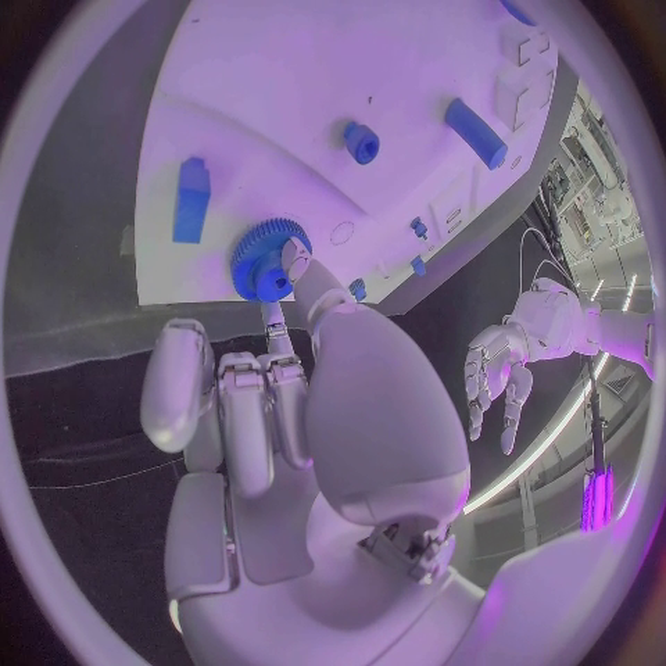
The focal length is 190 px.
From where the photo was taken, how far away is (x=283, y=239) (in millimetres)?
113

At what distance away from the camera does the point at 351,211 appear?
0.454ft

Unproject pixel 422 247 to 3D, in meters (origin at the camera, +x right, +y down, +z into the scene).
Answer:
(0.147, -0.106, 0.258)

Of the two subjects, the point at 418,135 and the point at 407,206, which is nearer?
the point at 418,135

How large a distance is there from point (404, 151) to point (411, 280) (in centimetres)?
31.5

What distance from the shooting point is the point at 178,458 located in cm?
45.1

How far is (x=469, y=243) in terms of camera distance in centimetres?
35.7

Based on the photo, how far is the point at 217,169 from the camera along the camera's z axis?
0.068 meters

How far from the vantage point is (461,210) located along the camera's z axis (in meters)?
0.196

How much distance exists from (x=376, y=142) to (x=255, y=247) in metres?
0.083

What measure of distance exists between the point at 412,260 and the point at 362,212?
179 millimetres

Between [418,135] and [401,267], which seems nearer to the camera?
[418,135]

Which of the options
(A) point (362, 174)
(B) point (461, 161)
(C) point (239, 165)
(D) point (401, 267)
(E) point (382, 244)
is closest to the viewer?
(C) point (239, 165)

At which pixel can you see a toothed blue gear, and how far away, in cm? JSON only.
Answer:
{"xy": [265, 258], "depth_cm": 11.4}

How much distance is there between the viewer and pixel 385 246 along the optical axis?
20.9 cm

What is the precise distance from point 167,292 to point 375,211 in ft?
0.541

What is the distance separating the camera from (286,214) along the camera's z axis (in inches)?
4.45

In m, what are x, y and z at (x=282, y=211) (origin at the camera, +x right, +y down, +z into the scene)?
(-0.029, -0.062, 0.110)
